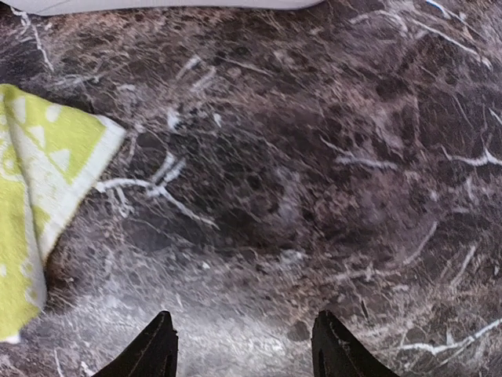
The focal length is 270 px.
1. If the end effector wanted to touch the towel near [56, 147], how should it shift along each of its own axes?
14 centimetres to the left, 4 centimetres up and 11 centimetres forward
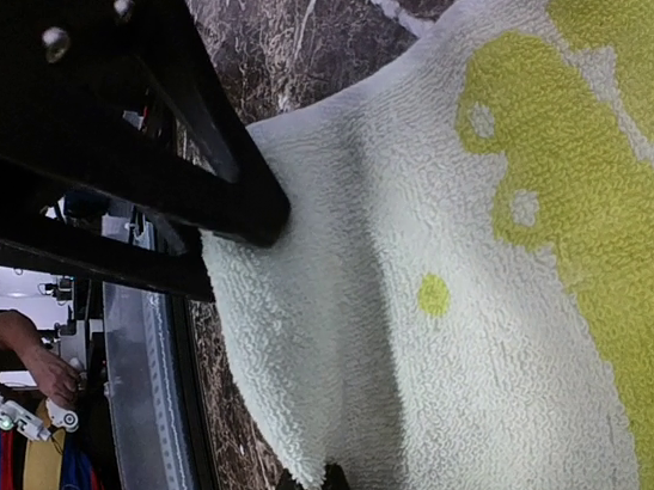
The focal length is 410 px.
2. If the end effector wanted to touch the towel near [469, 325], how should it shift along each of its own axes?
3 centimetres to the right, 4 centimetres up and 0 centimetres forward
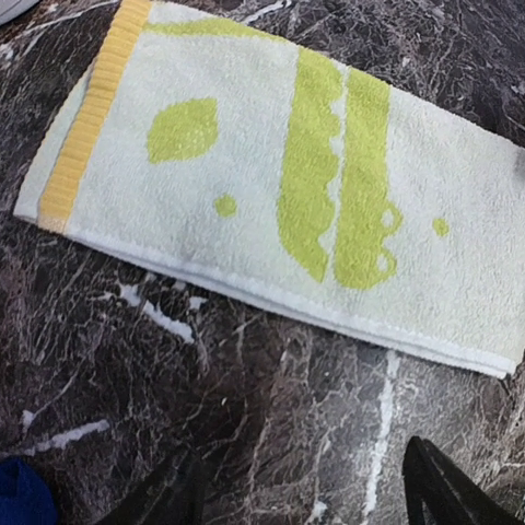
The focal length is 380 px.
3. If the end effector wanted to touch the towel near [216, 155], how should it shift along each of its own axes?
4 centimetres to the left, 7 centimetres up and 9 centimetres forward
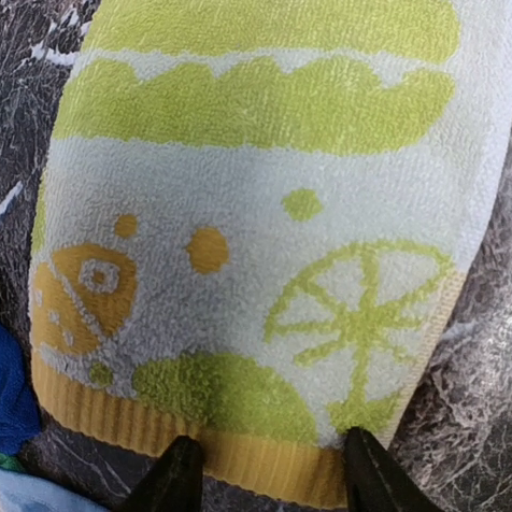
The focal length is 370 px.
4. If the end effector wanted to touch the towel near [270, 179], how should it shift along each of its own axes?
0 centimetres to the left, 7 centimetres up and 2 centimetres forward
